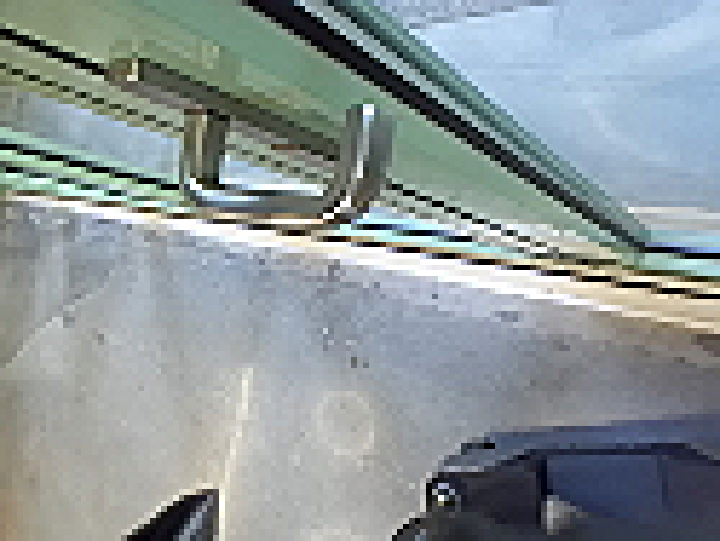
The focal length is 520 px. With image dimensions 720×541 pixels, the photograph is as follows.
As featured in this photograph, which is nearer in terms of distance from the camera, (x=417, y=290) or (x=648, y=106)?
(x=648, y=106)

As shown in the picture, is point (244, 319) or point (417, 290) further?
point (244, 319)

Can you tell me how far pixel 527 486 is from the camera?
964 mm

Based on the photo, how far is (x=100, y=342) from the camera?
2279mm

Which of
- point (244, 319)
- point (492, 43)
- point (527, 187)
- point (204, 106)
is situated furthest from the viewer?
point (244, 319)

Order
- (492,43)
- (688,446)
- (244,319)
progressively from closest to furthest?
(688,446) → (492,43) → (244,319)

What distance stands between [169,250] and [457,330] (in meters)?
1.263

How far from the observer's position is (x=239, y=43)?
23.0cm

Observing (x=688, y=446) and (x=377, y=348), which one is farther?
(x=377, y=348)

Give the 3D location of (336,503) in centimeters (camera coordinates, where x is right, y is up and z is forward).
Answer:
(-6.6, -65.1, 145.1)

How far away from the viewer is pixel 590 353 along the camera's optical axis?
1.125m

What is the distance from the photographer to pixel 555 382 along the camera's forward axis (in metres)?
1.157

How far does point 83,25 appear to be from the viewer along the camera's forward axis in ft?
0.713

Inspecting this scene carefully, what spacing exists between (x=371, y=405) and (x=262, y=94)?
1238 mm

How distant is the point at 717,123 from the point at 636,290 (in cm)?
35.7

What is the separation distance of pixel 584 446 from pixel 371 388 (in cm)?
58.5

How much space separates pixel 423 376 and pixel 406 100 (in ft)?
3.616

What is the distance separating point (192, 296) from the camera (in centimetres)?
191.7

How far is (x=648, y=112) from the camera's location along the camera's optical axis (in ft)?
3.751

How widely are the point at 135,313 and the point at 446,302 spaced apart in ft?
4.676

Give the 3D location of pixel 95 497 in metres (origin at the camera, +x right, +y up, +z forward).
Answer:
(-1.152, -0.994, 2.178)

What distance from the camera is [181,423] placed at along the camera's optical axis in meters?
1.886

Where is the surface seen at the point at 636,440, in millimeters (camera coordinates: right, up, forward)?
(482, -299, 958)
